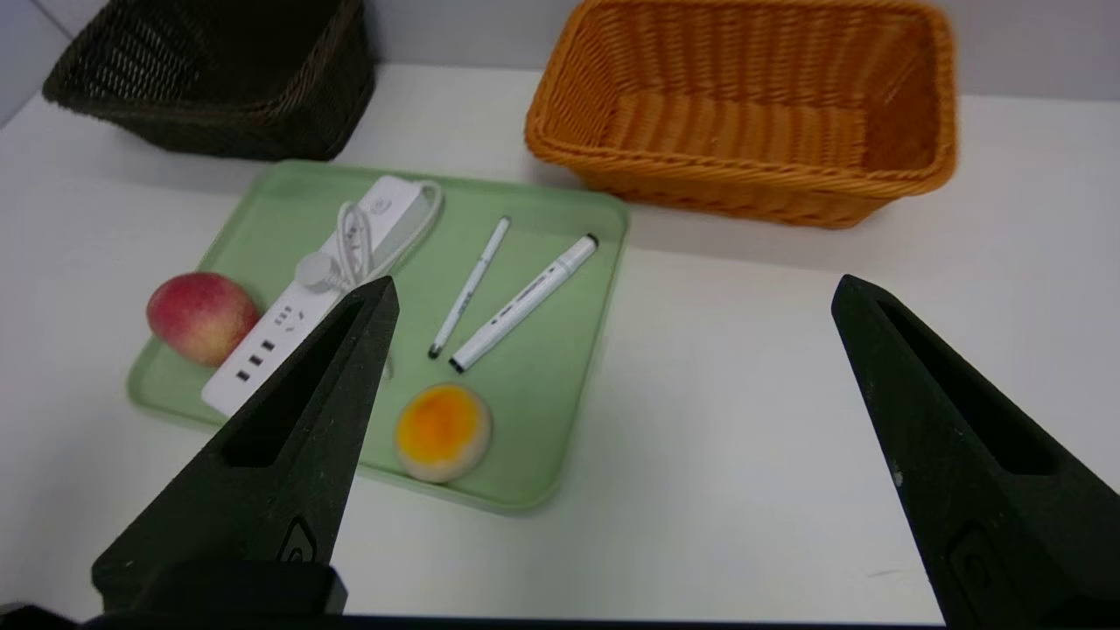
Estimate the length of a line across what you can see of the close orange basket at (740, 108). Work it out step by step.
Physical size ~ 28.1 cm
Edge pixels: (528, 114), (955, 114)
Apparent size = 955 - 528 = 427 px
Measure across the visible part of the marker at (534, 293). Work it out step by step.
Physical size ~ 14.4 cm
Edge pixels: (454, 367), (595, 238)
Apparent size = sqrt((595 - 454)**2 + (367 - 238)**2) = 191 px
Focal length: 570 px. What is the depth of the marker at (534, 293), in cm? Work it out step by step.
Depth = focal length * physical size / apparent size = 570 * 14.4 / 191 = 43.0 cm
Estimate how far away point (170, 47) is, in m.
0.627
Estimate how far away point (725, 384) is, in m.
0.385
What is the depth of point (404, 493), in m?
0.387
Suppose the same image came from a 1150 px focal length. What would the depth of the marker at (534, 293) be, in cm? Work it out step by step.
Depth = focal length * physical size / apparent size = 1150 * 14.4 / 191 = 86.7 cm
